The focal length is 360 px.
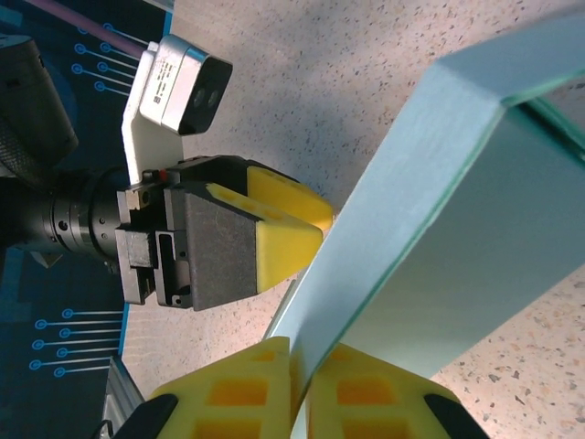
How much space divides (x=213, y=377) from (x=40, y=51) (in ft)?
2.489

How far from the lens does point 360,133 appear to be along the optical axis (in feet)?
0.798

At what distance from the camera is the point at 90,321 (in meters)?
0.682

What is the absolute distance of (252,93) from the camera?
1.216ft

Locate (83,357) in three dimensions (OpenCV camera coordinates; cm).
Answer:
(-40.3, 25.7, 68.0)

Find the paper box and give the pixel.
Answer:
(457, 183)

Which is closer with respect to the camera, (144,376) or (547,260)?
(547,260)

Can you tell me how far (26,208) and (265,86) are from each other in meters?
0.232

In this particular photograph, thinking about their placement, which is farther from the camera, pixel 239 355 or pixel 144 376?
pixel 144 376

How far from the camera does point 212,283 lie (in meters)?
0.168

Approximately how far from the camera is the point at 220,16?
467mm

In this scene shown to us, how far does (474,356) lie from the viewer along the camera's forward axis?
6.55 inches

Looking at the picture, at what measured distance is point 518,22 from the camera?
0.169 m

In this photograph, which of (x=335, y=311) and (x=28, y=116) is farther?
(x=28, y=116)

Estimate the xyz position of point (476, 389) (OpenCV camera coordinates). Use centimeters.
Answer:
(8.5, 7.7, 16.4)

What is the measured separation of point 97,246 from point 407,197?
0.193m

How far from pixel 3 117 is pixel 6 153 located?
1.8 cm

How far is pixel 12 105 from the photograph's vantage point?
0.568 ft
